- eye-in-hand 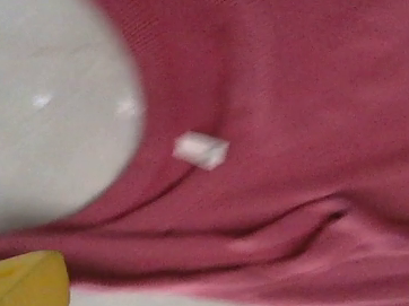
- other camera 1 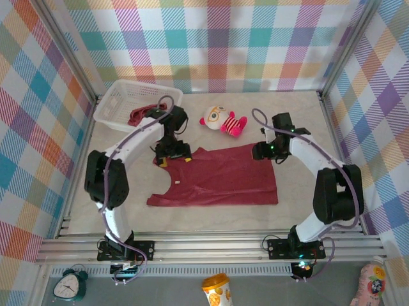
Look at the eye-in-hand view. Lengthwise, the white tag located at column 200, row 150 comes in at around 25 millimetres.
